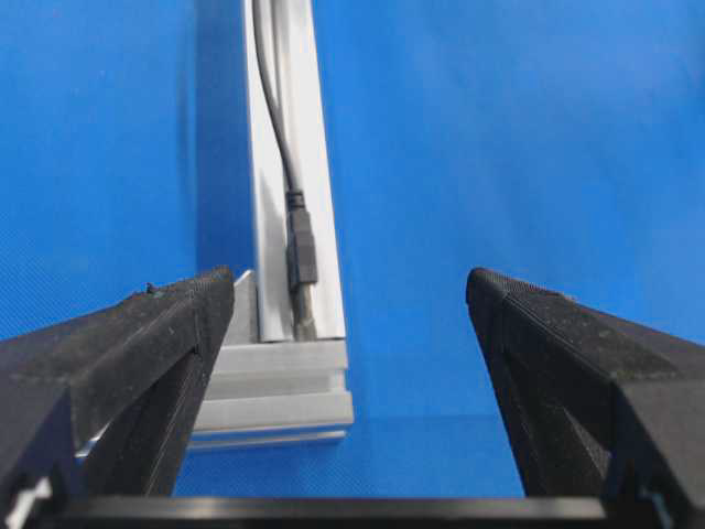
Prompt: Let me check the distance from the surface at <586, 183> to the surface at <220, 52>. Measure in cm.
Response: 18.5 centimeters.

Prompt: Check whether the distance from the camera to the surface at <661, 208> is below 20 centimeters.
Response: No.

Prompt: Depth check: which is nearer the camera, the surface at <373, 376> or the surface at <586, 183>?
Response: The surface at <373, 376>.

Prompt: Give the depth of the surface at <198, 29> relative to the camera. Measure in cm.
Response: 33.8 centimeters.

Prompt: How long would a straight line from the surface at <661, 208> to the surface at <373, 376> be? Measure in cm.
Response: 16.9 centimeters.

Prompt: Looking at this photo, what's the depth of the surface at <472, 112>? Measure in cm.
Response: 34.3 centimeters.

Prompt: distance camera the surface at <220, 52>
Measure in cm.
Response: 33.3 centimeters.

